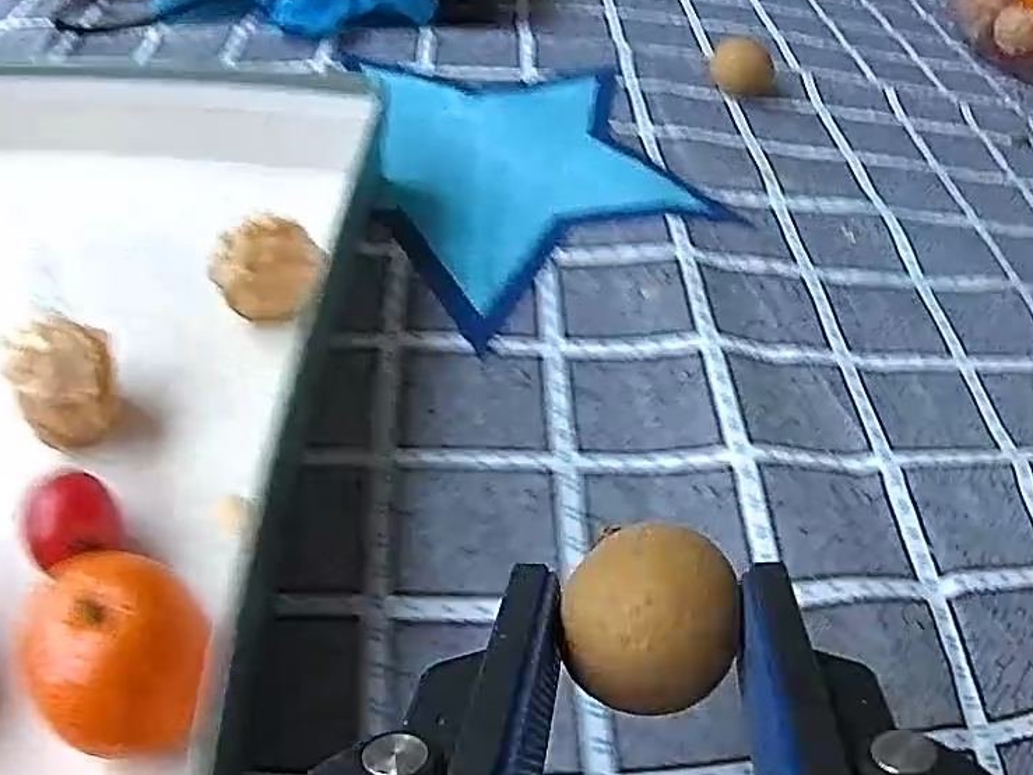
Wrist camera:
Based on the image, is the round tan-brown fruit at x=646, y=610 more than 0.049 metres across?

No.

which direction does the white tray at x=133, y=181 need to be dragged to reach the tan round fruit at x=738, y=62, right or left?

Right.

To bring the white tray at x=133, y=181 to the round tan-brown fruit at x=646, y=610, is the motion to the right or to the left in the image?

Right.

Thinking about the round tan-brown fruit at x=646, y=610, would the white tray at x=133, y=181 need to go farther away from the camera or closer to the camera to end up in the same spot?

Closer.

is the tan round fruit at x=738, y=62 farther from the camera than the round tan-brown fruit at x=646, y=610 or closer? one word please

Farther.

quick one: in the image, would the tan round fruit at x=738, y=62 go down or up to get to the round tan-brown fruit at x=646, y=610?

Down.

